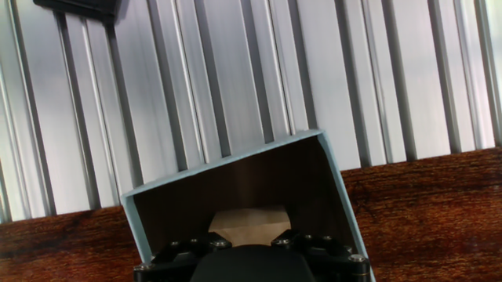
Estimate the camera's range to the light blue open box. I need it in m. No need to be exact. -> Around 0.31 meters
